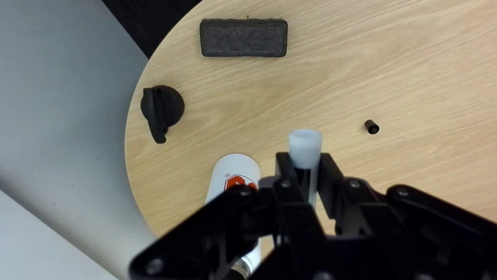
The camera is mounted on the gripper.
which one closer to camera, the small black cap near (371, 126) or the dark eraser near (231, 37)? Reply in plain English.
Comparing how far the small black cap near (371, 126) and the dark eraser near (231, 37) are from the camera, the nearer is the dark eraser.
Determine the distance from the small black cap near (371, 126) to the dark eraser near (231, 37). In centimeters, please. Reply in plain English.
As the crow flies, the small black cap near (371, 126) to the dark eraser near (231, 37) is 27 centimeters.
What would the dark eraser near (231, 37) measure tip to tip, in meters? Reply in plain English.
The longest measurement of the dark eraser near (231, 37) is around 0.12 meters.
